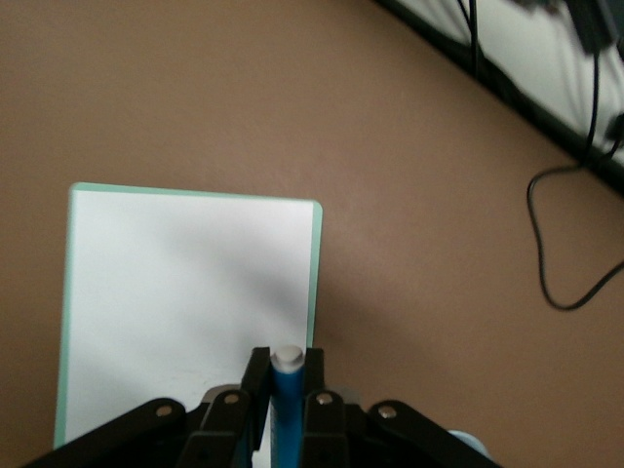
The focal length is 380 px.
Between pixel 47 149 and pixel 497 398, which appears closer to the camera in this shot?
pixel 47 149

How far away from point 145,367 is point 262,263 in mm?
139

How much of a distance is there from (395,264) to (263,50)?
0.745 ft

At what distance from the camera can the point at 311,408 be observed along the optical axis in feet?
0.375

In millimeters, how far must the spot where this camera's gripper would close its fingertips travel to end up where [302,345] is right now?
180

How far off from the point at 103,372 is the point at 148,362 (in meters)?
0.041

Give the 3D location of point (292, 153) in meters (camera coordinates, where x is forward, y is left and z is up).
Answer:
(0.339, 0.020, 0.074)

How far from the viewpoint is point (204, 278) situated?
335 millimetres

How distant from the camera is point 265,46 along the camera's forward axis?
33.7 centimetres

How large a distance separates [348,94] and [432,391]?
0.933ft

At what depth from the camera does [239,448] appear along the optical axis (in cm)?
9.5

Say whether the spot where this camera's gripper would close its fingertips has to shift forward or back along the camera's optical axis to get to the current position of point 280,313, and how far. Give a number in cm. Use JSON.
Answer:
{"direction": "forward", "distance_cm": 17.5}

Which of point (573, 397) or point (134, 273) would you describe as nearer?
point (134, 273)

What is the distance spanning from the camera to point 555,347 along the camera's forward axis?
354 mm

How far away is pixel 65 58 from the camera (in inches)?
12.89

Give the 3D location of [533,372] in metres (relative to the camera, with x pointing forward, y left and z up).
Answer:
(0.353, -0.207, -0.130)

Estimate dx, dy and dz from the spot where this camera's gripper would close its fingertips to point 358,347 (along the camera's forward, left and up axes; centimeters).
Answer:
(18.1, -5.1, -4.3)

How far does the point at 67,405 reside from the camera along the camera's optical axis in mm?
331

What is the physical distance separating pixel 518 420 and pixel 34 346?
0.447 m

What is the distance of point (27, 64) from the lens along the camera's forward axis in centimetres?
32.6

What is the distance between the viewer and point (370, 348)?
0.345 metres

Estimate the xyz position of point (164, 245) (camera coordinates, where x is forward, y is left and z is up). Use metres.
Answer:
(0.333, 0.133, -0.008)

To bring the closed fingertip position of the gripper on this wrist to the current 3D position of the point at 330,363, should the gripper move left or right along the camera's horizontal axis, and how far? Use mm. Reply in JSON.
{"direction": "right", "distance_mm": 25}

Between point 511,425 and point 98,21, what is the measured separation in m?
0.526
